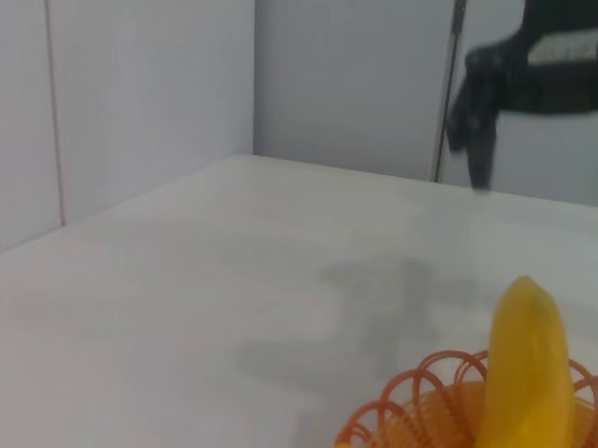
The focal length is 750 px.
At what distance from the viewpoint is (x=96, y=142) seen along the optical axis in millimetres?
687

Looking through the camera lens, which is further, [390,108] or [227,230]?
[390,108]

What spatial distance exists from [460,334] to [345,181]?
376 millimetres

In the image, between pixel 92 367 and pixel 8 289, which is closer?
pixel 92 367

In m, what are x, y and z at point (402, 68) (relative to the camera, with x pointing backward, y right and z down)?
(-0.889, 0.122, -0.182)

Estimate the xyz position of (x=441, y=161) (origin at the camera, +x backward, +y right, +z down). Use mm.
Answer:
(-903, 170, -74)

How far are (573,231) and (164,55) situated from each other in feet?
1.424

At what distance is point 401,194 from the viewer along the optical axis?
0.813 meters

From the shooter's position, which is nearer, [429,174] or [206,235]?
[206,235]

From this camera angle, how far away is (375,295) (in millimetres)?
555

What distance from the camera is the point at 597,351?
48.4cm

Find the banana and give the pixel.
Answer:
(516, 436)

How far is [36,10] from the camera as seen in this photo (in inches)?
23.20

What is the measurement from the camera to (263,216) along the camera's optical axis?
2.359 ft

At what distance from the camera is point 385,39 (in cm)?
88.7

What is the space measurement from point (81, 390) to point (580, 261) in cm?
42.6

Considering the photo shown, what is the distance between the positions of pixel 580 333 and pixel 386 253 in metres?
0.180

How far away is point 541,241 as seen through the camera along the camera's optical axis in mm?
686
